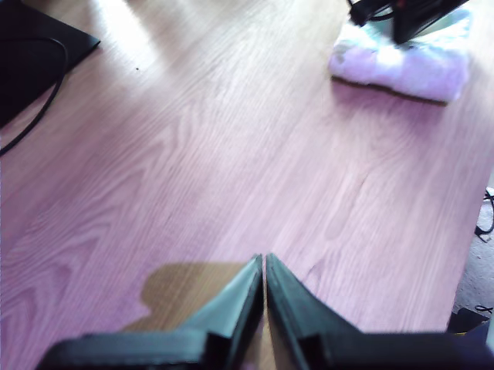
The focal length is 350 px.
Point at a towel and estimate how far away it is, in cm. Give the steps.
Location: (426, 67)
Opposite edges: (334, 46), (468, 55)
Size in the image = √((468 - 334)² + (55 - 46)²) = 134 px
Real size ≈ 12.2 cm
Depth = focal length × real size / size in the image = 350 × 12.2 / 134 = 31.9 cm
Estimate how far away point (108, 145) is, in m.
0.341
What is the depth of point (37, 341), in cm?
25.4
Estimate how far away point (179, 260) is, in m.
0.280
